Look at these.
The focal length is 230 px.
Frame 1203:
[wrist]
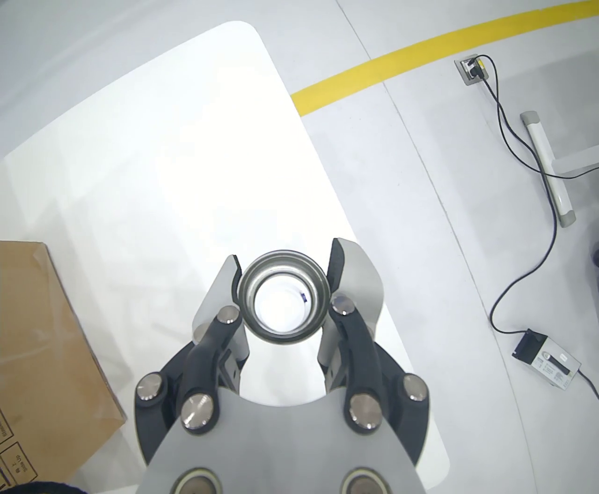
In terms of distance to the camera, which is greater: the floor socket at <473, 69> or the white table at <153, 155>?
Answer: floor socket
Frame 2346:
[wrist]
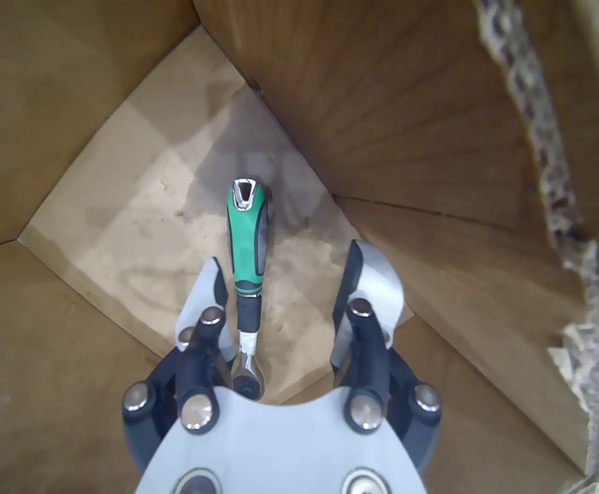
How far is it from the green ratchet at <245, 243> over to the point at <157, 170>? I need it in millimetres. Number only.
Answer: 85
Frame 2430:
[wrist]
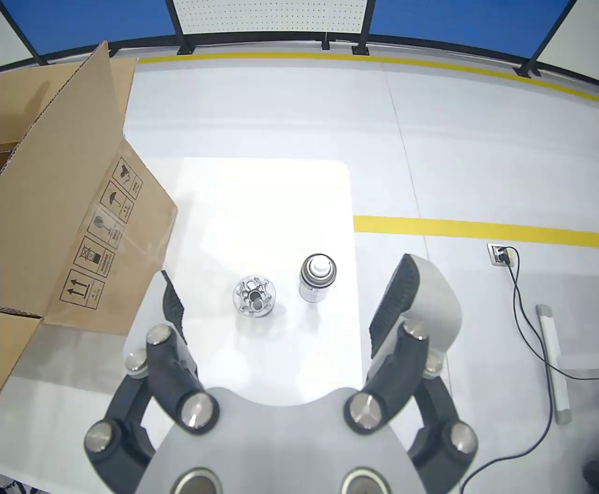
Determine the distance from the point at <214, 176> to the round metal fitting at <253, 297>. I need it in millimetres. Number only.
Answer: 279
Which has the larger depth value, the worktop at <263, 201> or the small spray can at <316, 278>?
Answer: worktop
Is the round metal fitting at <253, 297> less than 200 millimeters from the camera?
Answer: no
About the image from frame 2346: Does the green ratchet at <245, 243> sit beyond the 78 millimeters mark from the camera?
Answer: yes
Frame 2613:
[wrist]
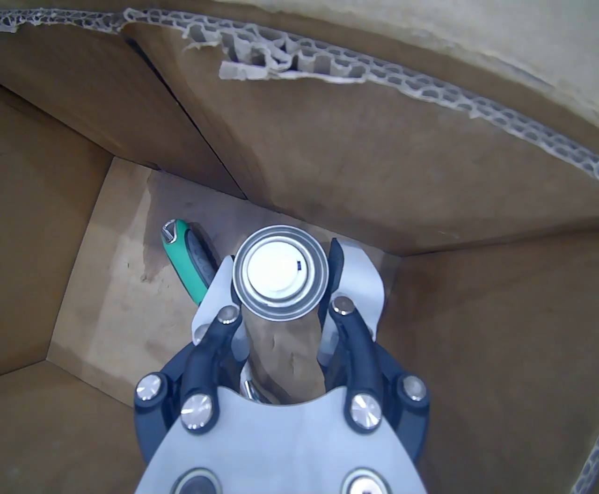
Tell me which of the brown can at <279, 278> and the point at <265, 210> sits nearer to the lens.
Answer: brown can at <279, 278>
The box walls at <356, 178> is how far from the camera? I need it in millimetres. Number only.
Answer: 89
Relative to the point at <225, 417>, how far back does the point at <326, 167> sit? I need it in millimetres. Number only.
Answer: 32
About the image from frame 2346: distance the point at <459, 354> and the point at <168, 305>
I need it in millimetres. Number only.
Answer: 237
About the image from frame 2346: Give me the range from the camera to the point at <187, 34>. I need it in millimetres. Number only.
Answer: 132
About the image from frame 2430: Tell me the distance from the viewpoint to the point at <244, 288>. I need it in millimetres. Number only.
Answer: 306
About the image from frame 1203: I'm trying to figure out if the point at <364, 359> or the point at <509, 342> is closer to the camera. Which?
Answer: point at <364, 359>
